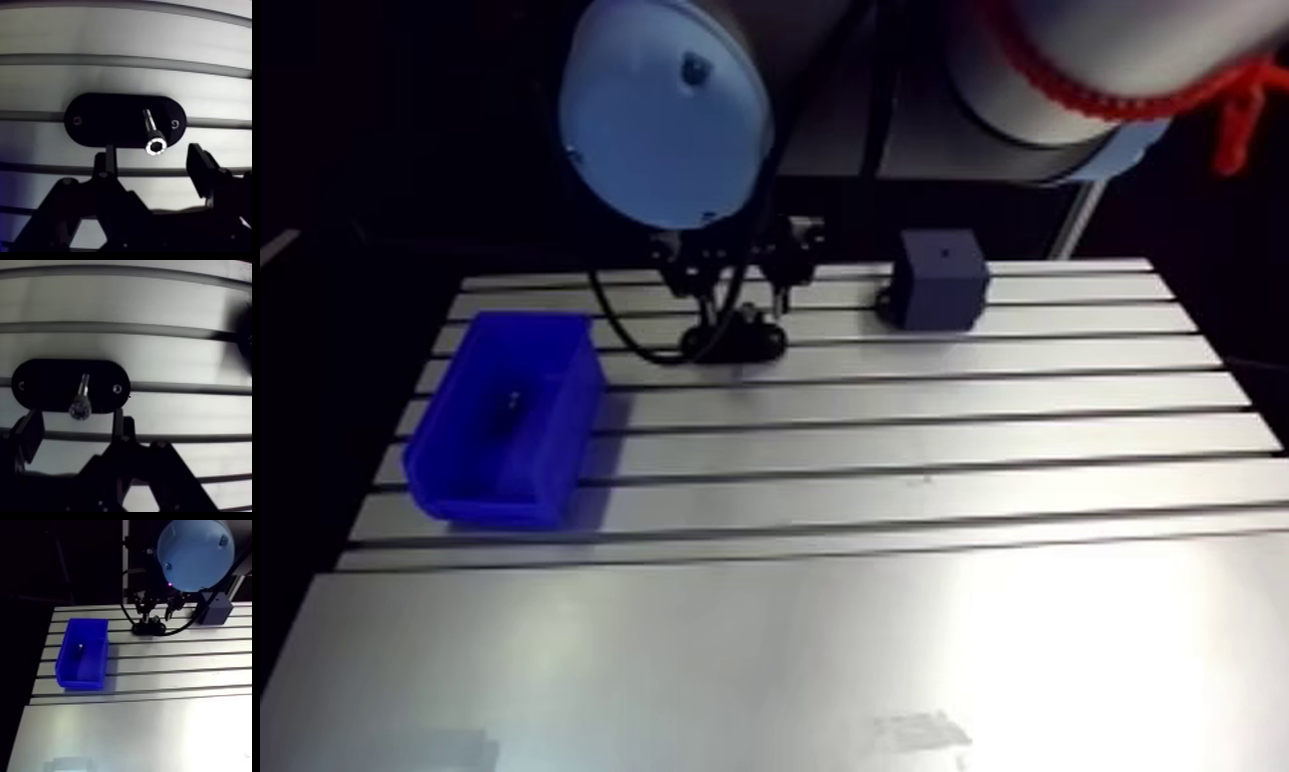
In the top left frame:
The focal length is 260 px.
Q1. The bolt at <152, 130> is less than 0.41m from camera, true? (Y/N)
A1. Y

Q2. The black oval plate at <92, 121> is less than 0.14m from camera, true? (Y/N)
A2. N

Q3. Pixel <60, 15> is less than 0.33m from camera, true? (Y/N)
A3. Y

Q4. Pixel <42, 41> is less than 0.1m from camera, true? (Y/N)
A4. N

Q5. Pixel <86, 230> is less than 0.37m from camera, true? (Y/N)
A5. Y

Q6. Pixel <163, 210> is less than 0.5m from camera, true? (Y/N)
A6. Y

